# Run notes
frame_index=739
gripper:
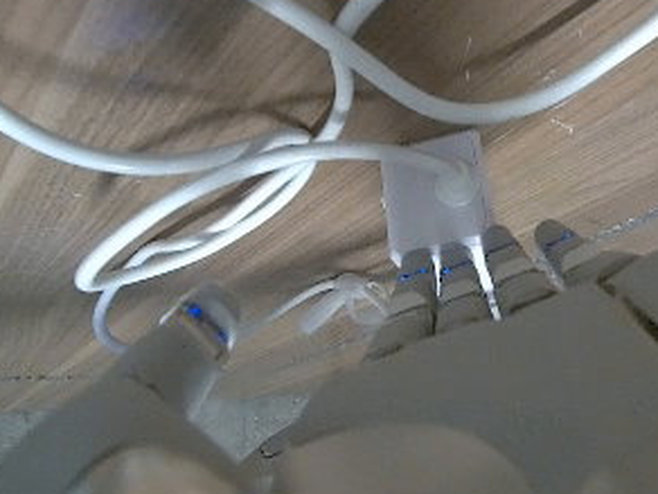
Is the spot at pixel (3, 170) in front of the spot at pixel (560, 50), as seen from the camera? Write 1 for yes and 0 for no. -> 0
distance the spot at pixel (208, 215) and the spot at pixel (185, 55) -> 3.1 in
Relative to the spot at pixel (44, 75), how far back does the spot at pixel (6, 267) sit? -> Around 3.9 in, I think.
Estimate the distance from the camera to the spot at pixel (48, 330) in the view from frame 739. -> It's roughly 12.3 in from the lens.
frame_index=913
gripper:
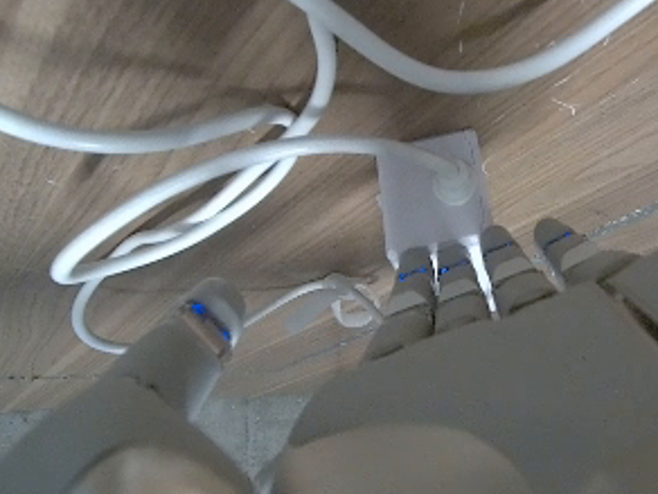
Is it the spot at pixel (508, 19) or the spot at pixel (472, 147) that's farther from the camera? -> The more distant is the spot at pixel (472, 147).
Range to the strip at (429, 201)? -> About 5.7 in from the camera.
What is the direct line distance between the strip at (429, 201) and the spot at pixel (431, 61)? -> Roughly 1.5 in in a straight line.
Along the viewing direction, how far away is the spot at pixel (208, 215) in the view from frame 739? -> Somewhere near 7.9 in.
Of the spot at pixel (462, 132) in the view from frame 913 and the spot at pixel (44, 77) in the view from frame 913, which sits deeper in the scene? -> The farther one is the spot at pixel (462, 132) in the view from frame 913.
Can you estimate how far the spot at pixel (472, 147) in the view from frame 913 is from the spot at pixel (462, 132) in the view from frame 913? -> I'd say 0.3 in.
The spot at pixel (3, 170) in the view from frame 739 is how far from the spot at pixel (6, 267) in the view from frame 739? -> Just about 3.0 in.
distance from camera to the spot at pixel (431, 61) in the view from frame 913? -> It's roughly 5.1 in from the lens.
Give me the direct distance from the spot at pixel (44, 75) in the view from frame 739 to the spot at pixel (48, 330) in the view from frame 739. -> My estimate is 8.3 in.
